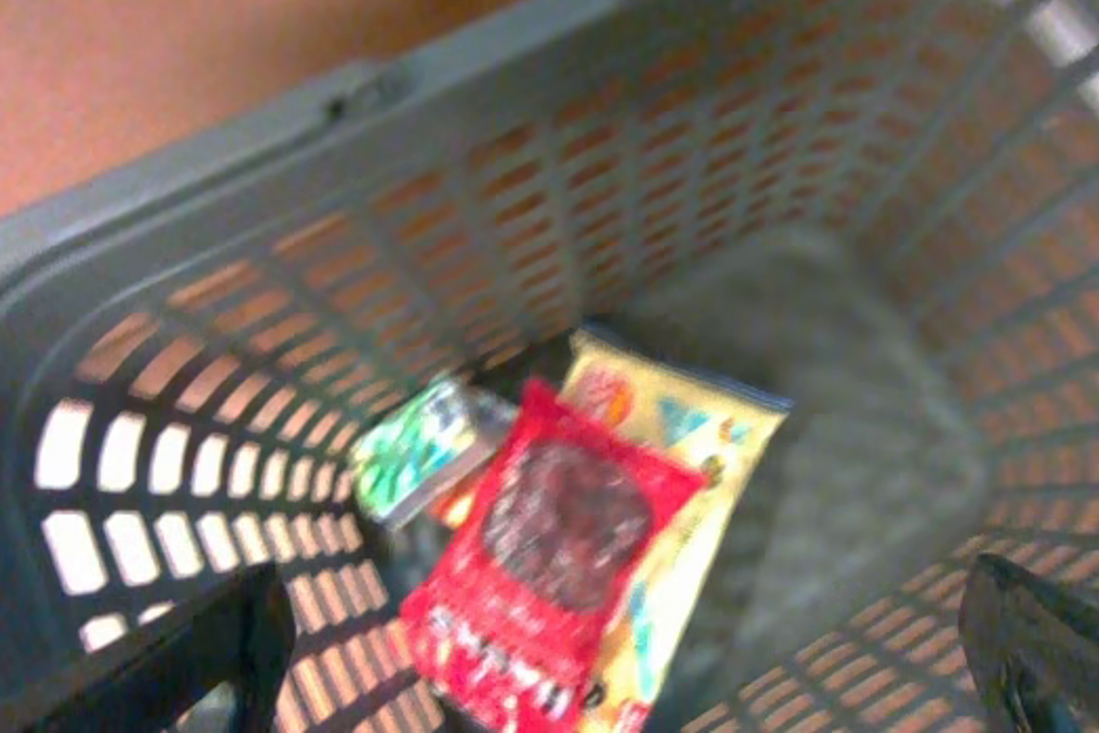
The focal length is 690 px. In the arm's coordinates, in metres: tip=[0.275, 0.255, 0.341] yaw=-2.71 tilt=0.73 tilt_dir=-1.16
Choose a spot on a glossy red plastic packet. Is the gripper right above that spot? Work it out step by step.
Glossy red plastic packet: at (511, 610)
Going straight down, the gripper lands at: (620, 561)
Error right in the image ≈ -0.054 m
Error up in the image ≈ -0.025 m
Image right, in the arm's axes = (cos(yaw), sin(yaw)) = (cos(-2.71), sin(-2.71)) = (-0.908, -0.418)
Image up, in the arm's axes = (-sin(yaw), cos(yaw)) = (0.418, -0.908)
Move = error right × image right + error up × image up = -0.054 × (-0.908, -0.418) + (-0.025) × (0.418, -0.908) = (0.039, 0.045) m
Target = tip + move = (0.275, 0.255) + (0.039, 0.045) = (0.314, 0.300) m
Length of the move = √(0.039² + 0.045²) = 0.060 m
Lined up (within 0.02 m)? 0.060 ≥ 0.02, so no
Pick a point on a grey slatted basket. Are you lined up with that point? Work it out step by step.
Grey slatted basket: at (913, 190)
Going straight down, the gripper lands at: (620, 561)
Error right in the image ≈ 0.159 m
Error up in the image ≈ 0.200 m
Image right, in the arm's axes = (cos(yaw), sin(yaw)) = (cos(-2.71), sin(-2.71)) = (-0.908, -0.418)
Image up, in the arm's axes = (-sin(yaw), cos(yaw)) = (0.418, -0.908)
Move = error right × image right + error up × image up = 0.159 × (-0.908, -0.418) + 0.200 × (0.418, -0.908) = (-0.061, -0.248) m
Target = tip + move = (0.275, 0.255) + (-0.061, -0.248) = (0.214, 0.007) m
Length of the move = √((-0.061)² + (-0.248)²) = 0.255 m
Lined up (within 0.02 m)? 0.255 ≥ 0.02, so no
